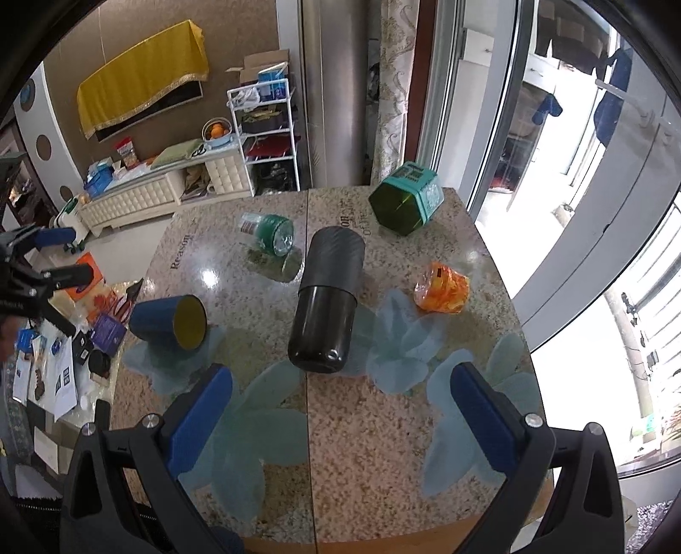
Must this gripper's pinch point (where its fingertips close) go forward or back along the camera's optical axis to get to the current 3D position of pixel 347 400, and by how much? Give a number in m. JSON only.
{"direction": "forward", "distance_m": 0.162}

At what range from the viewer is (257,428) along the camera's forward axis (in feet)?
0.884

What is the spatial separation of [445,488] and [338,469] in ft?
0.428

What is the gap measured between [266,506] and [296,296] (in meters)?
0.287

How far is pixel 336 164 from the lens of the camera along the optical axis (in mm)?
1420

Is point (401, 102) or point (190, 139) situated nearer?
point (401, 102)

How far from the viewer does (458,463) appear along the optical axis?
0.238m

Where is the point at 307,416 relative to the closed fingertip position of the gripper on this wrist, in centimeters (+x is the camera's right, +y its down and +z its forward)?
(-4.3, 11.3, 15.0)

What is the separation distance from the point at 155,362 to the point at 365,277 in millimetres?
350

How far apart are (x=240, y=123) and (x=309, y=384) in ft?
4.755

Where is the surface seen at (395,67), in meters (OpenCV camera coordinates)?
(0.242, -1.014, 0.859)

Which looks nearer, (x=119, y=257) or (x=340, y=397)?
(x=340, y=397)

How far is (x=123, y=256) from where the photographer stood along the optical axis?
57.66 inches

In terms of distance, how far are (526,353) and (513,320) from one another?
0.191 ft

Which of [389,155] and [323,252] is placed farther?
[389,155]

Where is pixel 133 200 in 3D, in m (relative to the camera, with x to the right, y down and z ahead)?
(-1.630, -0.694, 1.466)

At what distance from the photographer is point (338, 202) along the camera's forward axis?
1.614ft

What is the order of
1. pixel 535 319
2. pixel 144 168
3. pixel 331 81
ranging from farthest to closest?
pixel 144 168
pixel 331 81
pixel 535 319

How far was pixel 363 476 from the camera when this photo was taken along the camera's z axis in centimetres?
23.9

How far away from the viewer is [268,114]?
44.93 inches

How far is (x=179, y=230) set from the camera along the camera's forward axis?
468 millimetres

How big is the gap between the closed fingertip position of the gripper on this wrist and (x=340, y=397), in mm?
188

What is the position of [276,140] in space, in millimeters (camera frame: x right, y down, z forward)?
(-426, -948, 1438)

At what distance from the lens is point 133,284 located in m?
0.762

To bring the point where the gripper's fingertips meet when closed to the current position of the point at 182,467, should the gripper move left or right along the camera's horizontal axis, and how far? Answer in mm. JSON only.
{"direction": "left", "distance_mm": 54}

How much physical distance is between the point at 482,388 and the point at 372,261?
33.2 cm

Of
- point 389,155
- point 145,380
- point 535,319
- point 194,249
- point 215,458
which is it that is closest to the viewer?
point 215,458
